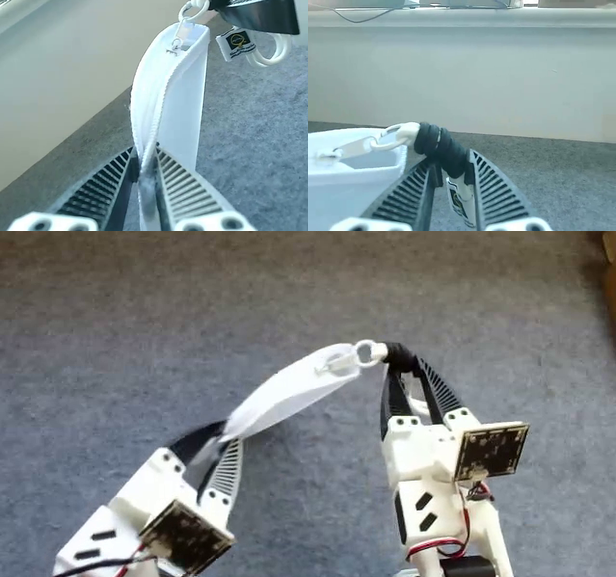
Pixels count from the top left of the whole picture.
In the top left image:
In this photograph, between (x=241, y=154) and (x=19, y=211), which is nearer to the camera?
(x=241, y=154)

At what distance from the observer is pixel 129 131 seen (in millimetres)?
448

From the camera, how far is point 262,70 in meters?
0.400

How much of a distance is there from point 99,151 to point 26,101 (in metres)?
0.179

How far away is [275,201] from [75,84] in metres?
0.413

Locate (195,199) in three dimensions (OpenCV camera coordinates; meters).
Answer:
(0.015, 0.030, 0.088)

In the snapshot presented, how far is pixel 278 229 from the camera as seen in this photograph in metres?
0.240

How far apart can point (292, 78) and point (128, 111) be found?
29.3cm

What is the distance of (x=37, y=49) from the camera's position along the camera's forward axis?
0.438 metres

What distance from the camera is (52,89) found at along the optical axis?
1.585 feet

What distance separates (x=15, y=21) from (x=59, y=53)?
88mm

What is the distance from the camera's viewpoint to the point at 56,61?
464mm

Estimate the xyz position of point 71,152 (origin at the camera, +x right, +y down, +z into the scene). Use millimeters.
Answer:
(-167, 75, 483)

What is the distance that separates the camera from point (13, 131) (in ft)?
1.577

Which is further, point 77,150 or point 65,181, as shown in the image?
point 77,150

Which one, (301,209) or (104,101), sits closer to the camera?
(301,209)

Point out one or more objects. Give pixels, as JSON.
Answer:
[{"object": "white ring", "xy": [193, 8]}, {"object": "small printed tag", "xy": [235, 42]}, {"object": "slider", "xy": [177, 42]}]

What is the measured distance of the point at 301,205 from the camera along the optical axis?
0.245m
